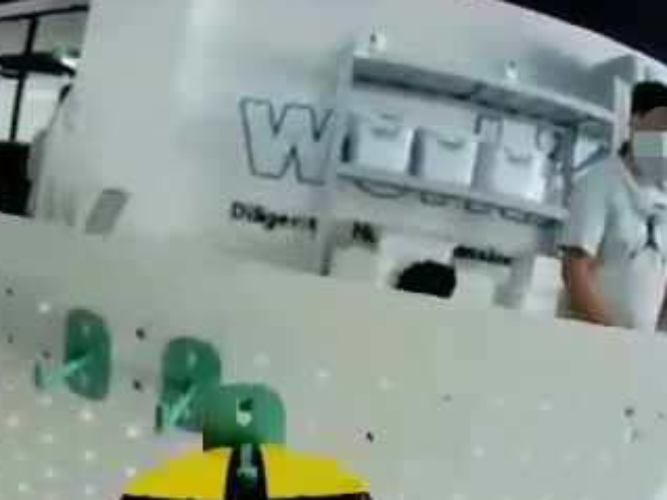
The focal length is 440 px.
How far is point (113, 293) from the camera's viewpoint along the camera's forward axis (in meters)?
0.171

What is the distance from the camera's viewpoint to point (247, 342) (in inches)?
6.76

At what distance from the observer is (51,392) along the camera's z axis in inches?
7.06

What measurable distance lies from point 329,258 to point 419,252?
0.529 meters

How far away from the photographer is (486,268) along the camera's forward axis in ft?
8.697

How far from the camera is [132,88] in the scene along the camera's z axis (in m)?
2.332

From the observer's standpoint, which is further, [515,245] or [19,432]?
[515,245]

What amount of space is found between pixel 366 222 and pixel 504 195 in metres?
0.899

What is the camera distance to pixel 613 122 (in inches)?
78.56

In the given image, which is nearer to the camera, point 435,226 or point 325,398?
point 325,398

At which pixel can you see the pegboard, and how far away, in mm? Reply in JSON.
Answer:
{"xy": [404, 394], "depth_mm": 173}

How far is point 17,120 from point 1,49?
31.13 inches

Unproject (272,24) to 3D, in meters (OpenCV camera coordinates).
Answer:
(-0.329, -1.415, 2.507)

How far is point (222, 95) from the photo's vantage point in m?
2.575

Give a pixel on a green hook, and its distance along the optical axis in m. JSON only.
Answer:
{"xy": [245, 425], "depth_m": 0.122}

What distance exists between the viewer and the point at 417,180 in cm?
202.7

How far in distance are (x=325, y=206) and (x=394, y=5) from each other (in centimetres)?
141.4

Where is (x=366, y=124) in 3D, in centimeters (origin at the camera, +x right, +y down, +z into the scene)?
(16.3, -55.9, 194.2)
